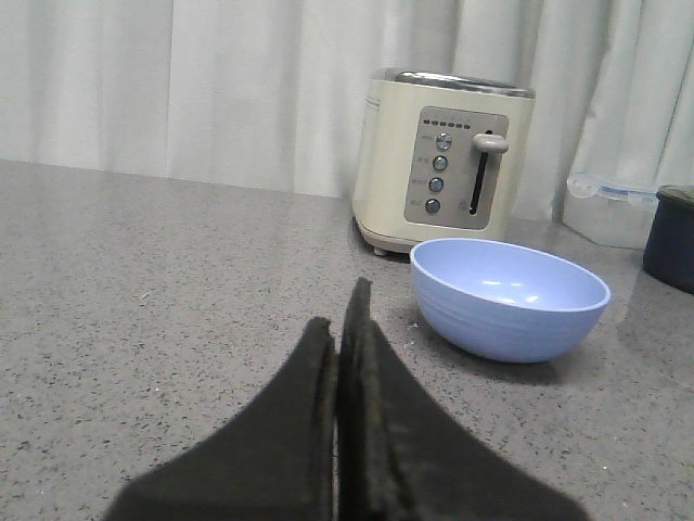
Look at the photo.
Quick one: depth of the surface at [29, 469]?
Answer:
22.3 centimeters
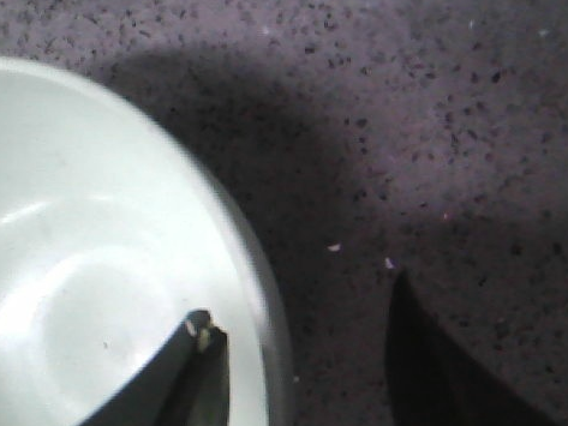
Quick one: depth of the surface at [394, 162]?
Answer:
14.9 centimeters
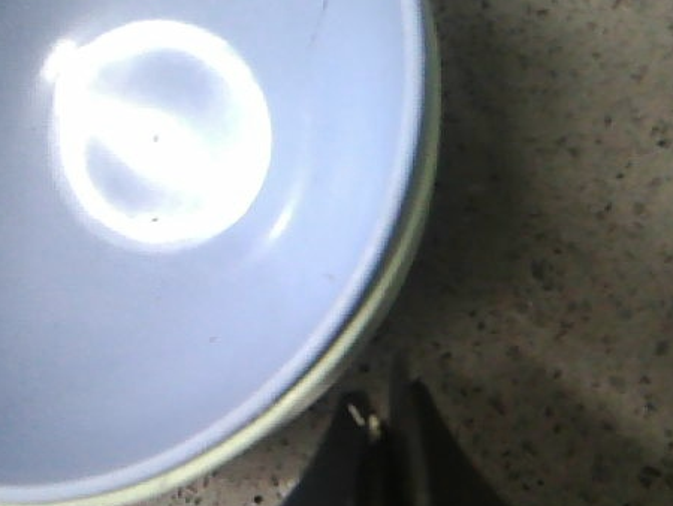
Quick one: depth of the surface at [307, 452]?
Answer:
16.1 centimeters
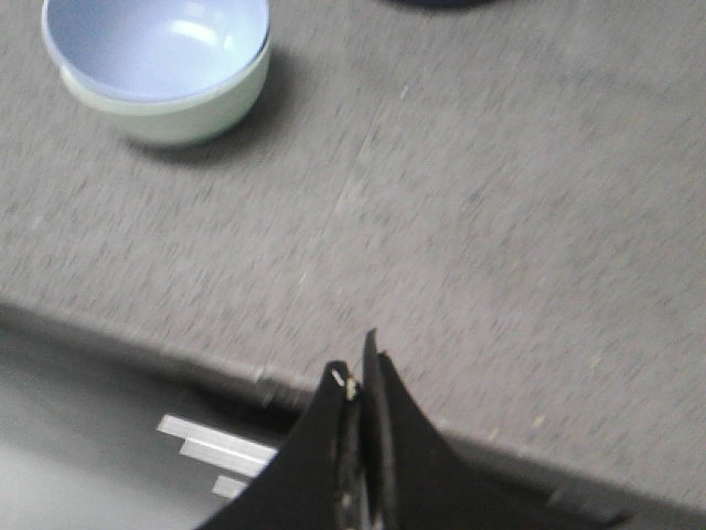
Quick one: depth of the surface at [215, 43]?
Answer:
41.1 centimeters
